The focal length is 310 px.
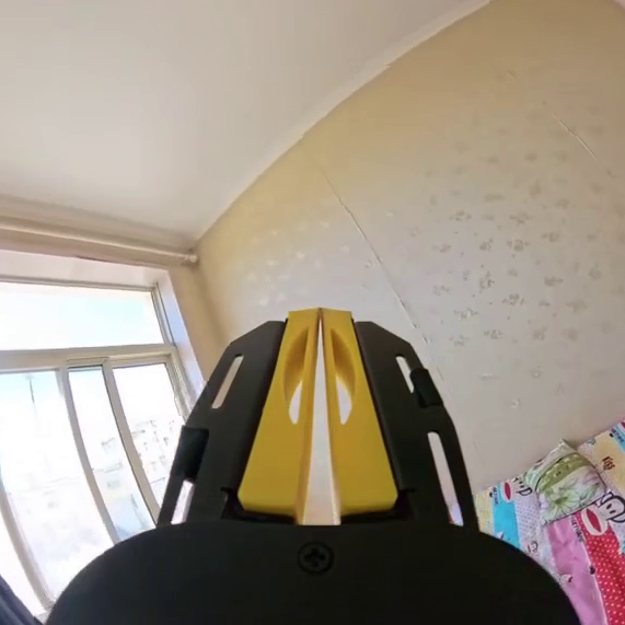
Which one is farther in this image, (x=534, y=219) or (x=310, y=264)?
(x=310, y=264)

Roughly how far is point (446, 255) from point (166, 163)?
176.8 centimetres

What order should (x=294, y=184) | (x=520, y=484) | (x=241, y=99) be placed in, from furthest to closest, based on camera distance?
(x=294, y=184) → (x=241, y=99) → (x=520, y=484)

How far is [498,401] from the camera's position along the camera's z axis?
49.88 inches

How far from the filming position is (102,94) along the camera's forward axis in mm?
1129

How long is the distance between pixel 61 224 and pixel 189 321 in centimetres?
116.5

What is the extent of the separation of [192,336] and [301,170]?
1.390 meters

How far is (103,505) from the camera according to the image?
1205 millimetres

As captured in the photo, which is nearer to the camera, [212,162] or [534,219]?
[534,219]

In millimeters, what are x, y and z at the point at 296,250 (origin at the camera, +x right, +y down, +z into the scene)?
(-104, -395, 1925)

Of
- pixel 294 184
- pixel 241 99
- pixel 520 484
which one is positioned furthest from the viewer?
pixel 294 184

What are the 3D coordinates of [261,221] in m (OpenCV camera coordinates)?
(-0.362, -0.639, 2.097)

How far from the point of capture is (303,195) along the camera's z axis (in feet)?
6.245

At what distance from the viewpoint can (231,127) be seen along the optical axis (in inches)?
66.64

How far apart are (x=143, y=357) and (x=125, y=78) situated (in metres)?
1.754

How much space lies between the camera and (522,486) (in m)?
1.042

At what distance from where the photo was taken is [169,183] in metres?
1.874

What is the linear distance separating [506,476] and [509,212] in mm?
1284

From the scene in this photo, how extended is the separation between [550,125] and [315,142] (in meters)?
1.419

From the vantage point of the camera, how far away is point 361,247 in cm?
168.6

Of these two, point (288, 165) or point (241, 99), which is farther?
point (288, 165)

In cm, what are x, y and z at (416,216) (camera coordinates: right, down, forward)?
(54.6, -50.6, 152.0)

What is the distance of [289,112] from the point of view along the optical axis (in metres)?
1.746
